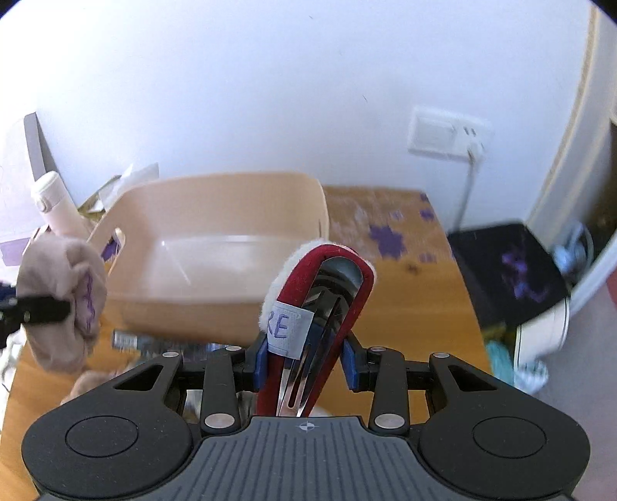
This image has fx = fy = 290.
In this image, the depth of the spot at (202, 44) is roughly 29.9 centimeters.
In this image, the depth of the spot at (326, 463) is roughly 4.4 centimeters.
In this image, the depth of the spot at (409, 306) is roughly 32.1 centimeters.
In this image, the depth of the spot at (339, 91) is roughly 39.5 centimeters.
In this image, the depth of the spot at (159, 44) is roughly 27.8 centimeters.
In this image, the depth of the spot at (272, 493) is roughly 3.6 centimeters.
